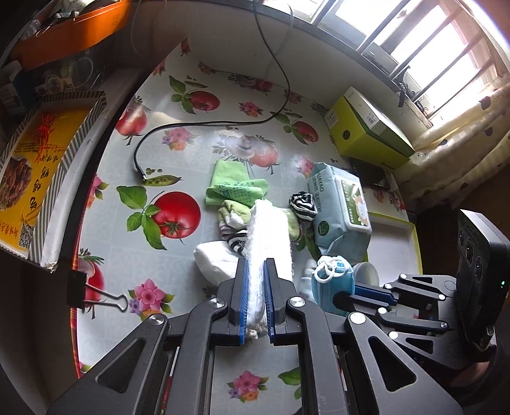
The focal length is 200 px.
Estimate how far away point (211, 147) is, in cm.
31.2
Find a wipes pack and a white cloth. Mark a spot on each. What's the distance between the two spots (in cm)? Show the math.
Wipes pack: pixel (342, 228), depth ≈ 27.0 cm
White cloth: pixel (216, 261), depth ≈ 19.9 cm
Offset in the image plane ≈ 17.3 cm
Depth offset = 27.0 − 19.9 = 7.1 cm
Straight-line distance = √(offset in the image plane² + depth offset²) = √(17.3² + 7.1²) = 18.7 cm
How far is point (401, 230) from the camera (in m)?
0.44
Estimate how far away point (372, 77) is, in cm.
37.5
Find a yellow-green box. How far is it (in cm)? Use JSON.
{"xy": [354, 141], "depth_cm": 39.8}
